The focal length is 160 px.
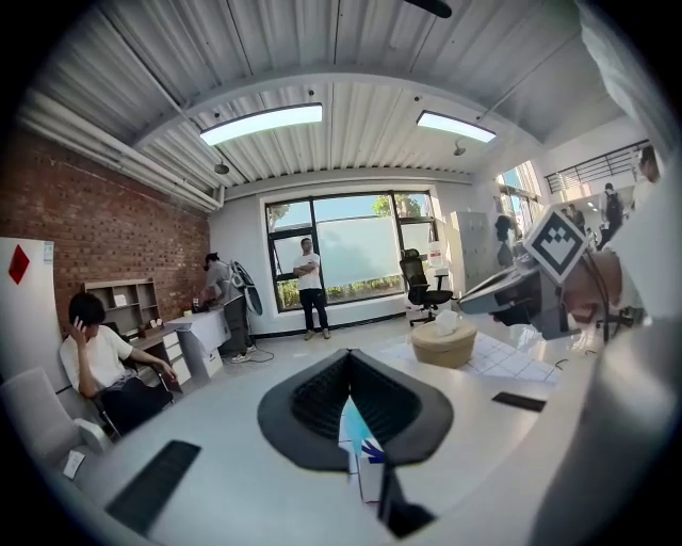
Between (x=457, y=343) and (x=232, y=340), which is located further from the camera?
(x=232, y=340)

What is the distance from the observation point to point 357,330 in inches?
104.84

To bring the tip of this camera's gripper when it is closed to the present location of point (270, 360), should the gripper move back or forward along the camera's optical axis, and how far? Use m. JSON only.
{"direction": "forward", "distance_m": 1.791}

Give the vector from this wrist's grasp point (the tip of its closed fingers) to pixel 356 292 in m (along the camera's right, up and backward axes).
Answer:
(0.245, -0.336, -2.997)

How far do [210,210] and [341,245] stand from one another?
260.4cm

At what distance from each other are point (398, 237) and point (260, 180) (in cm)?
283.4

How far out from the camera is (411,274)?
238.4 cm

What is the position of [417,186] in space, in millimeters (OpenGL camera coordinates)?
(1522, 1788, -2952)

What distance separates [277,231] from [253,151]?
58.27 inches

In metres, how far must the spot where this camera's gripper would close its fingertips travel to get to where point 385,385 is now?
0.041

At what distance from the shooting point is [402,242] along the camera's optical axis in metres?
3.154

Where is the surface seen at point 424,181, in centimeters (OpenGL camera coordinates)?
(167.7, 187.7, -289.2)

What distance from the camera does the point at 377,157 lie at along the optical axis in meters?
2.400

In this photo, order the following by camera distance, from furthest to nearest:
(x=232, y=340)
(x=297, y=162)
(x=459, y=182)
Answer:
(x=459, y=182) → (x=297, y=162) → (x=232, y=340)

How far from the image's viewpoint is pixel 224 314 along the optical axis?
5.979 feet

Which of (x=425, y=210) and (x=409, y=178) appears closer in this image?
(x=409, y=178)

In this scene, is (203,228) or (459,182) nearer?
(203,228)

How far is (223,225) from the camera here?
2.567 m

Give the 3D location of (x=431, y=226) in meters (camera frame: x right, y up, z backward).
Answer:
(1.921, 1.010, -3.239)

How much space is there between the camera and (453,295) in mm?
2909

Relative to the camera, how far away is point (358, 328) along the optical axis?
271.3 cm

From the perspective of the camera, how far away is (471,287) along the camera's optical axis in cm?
257.6

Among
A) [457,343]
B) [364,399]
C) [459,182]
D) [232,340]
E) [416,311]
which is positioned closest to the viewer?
[364,399]

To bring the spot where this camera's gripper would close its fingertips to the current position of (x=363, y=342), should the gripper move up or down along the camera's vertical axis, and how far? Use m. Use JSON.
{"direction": "down", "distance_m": 0.939}

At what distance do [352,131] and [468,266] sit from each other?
2.914m

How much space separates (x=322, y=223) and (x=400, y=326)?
2335mm

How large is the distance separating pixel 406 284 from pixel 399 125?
2.677 metres
